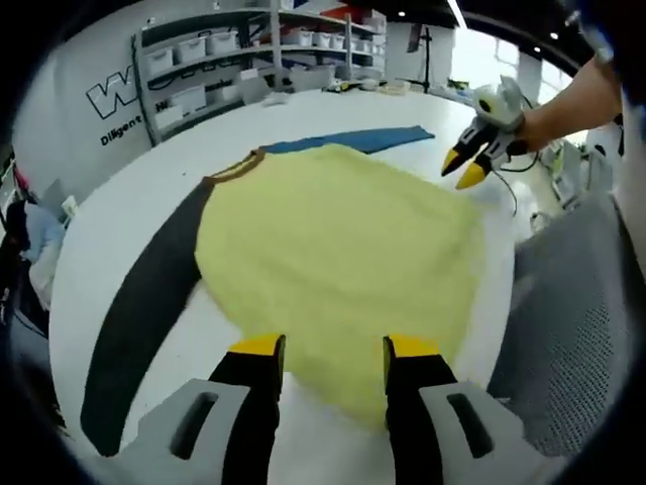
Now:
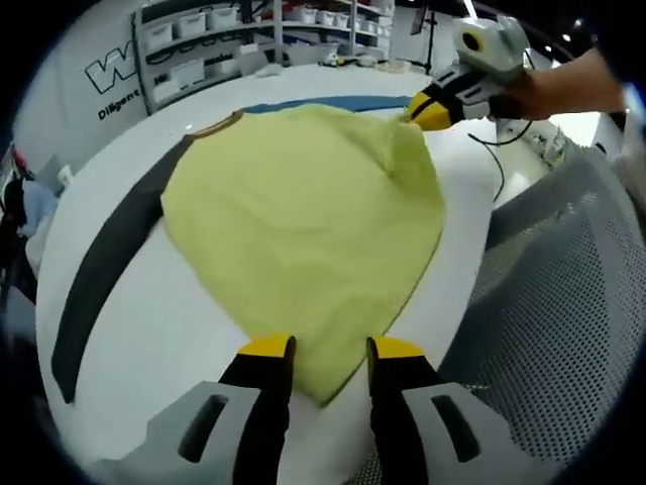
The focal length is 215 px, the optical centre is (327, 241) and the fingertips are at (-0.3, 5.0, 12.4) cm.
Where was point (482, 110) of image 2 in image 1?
[503, 159]
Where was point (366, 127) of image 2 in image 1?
[397, 173]
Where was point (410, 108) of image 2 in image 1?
[444, 163]
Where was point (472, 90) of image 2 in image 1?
[494, 146]
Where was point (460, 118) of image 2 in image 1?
[490, 170]
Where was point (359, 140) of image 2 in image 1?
[392, 188]
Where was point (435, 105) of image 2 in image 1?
[471, 165]
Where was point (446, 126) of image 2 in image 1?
[481, 180]
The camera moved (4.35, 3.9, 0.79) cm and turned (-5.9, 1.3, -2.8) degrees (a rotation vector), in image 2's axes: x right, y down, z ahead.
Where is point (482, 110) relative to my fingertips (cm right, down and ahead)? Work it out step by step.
Match in image 1: (503, 159)
Lens distortion: too large to triangulate
Depth by eye ≈ 14.5 cm
Right of the camera ≈ 16.1 cm
Down from the camera ≈ -13.5 cm
Offset = (right, down, depth) - fingertips = (16.1, -13.5, 14.5) - (-0.3, 5.0, 12.4) = (16.4, -18.5, 2.1) cm
Between the fingers? no
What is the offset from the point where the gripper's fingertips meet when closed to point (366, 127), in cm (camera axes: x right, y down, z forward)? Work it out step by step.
Match in image 1: (397, 173)
Lens distortion: noticeable, but triangulation still works here
With the camera's turn undone = (397, 173) rotated by (5.9, -1.3, 2.8) degrees = (398, 152)
Shift in x = 398 - 366 = 32 px
Pixels from centre = 398 - 327 = 71 px
Depth = (focal length · move right - pixels from centre · move ahead) / shift = (215 · 4.35 - 71 · 0.79) / 32 = (935.25 - 56.09) / 32 = 879.16 / 32 = 27.5 cm
Right of the camera ≈ 5.8 cm
Down from the camera ≈ -16.5 cm
Offset = (right, down, depth) - fingertips = (5.8, -16.5, 27.5) - (-0.3, 5.0, 12.4) = (6.1, -21.5, 15.1) cm
Between the fingers? no
